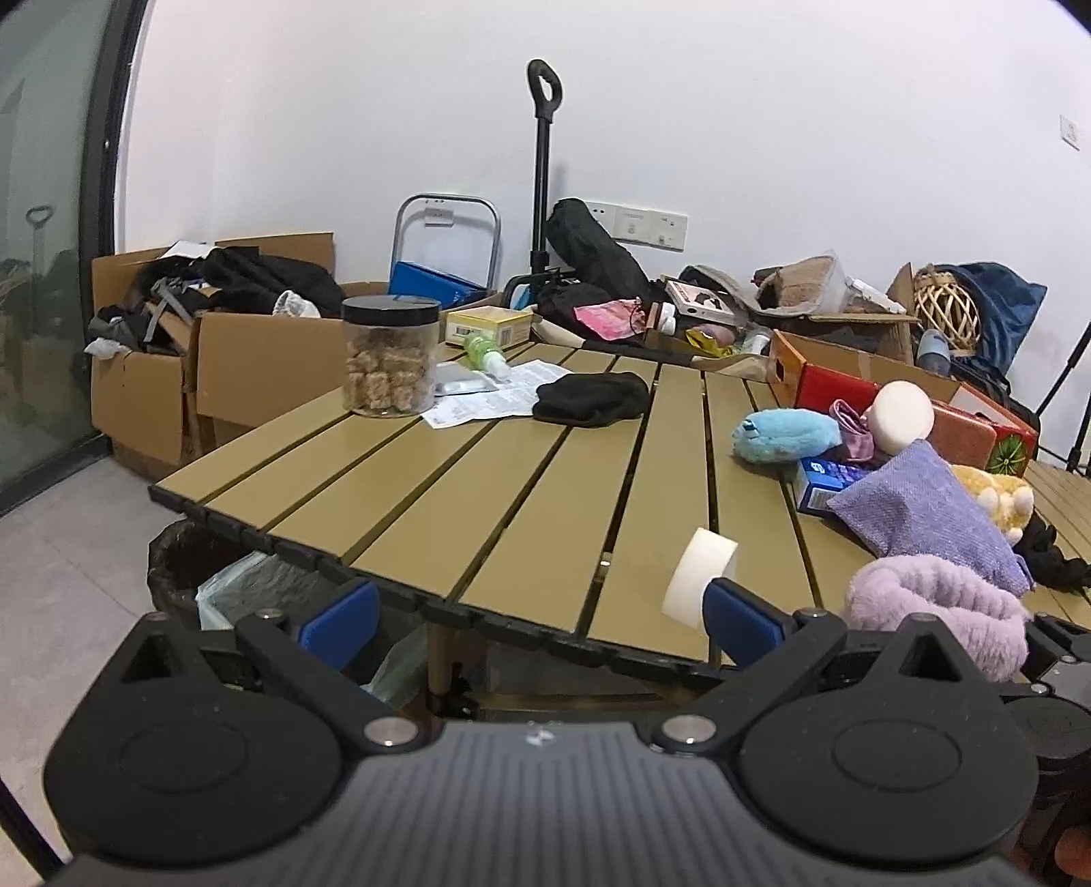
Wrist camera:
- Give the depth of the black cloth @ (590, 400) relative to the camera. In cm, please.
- About 44.2 cm from the camera.
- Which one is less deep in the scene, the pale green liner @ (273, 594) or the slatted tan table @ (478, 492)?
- The slatted tan table is closer to the camera.
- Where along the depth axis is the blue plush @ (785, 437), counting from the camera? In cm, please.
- Somewhere near 34.5 cm.
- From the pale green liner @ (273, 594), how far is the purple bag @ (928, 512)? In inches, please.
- Best guess: 22.5 in.
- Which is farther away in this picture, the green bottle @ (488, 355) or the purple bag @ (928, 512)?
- That's the green bottle.
